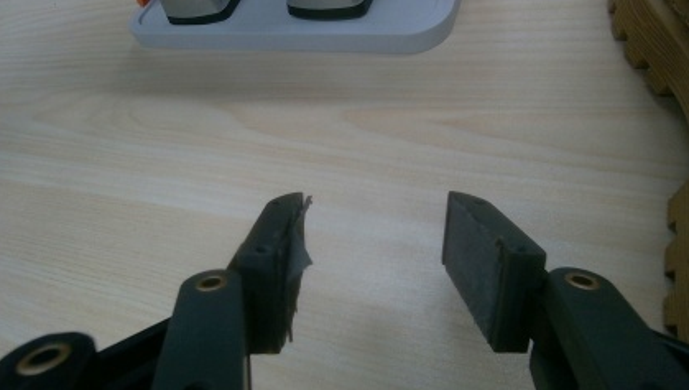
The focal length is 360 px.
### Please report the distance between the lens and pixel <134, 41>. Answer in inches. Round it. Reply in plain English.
Seen from the camera, pixel <134, 41> lies at a depth of 11 in.

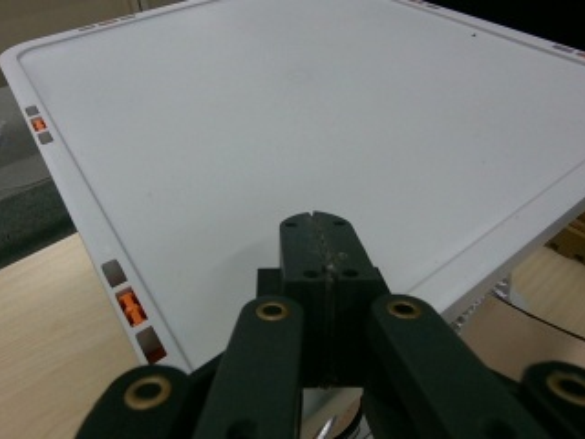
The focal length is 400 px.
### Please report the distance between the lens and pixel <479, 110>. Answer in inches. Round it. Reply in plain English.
Seen from the camera, pixel <479, 110> lies at a depth of 7 in.

